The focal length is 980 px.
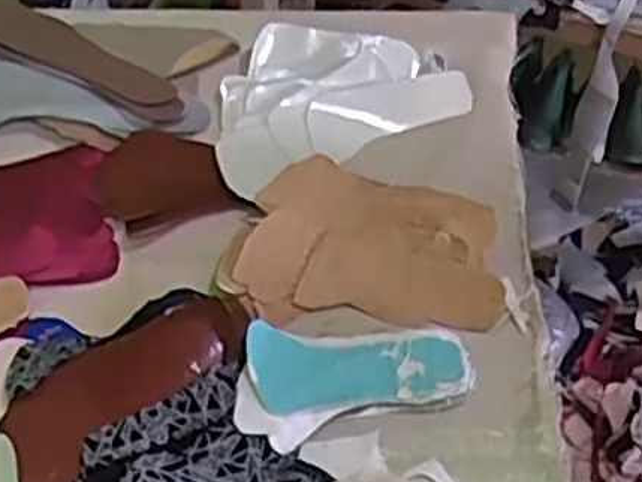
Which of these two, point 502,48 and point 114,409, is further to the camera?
point 502,48

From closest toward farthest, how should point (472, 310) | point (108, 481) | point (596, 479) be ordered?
1. point (108, 481)
2. point (472, 310)
3. point (596, 479)

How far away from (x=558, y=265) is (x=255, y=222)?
1071 millimetres

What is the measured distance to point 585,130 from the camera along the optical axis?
1.381m

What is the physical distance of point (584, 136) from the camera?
54.48 inches

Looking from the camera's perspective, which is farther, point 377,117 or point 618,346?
point 618,346

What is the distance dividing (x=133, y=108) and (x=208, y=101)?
0.253ft

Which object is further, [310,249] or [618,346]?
[618,346]

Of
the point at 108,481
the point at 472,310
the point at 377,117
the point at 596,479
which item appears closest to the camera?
the point at 108,481

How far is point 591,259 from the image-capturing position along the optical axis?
1777 mm

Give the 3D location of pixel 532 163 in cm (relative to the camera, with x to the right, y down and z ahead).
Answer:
(37.4, -13.7, 172.5)

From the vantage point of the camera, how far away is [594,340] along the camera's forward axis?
167.7 cm

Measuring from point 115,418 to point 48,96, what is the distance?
1.075 feet

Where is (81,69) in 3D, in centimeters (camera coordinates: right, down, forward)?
(-22.4, -16.1, 93.6)

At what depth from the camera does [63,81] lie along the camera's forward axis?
911mm

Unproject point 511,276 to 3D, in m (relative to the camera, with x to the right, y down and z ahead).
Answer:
(0.158, 0.029, 0.809)

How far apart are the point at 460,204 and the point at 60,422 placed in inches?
14.16

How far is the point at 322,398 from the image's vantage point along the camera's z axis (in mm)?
737

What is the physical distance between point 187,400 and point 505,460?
24.0cm

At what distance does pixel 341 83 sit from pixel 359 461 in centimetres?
35.9

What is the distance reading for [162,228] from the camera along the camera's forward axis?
2.795 ft

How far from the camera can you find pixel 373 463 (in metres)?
0.725

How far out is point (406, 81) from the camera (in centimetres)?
92.2
